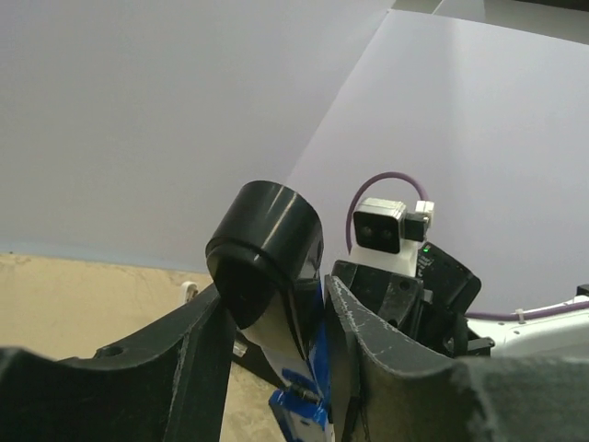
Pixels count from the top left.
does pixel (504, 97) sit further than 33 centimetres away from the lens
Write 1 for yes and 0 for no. 1
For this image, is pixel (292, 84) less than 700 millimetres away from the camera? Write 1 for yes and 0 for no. 0
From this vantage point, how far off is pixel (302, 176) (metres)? around 1.065 metres
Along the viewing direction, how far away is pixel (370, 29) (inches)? around 40.1 inches
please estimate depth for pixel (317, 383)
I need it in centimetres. around 15.8 centimetres
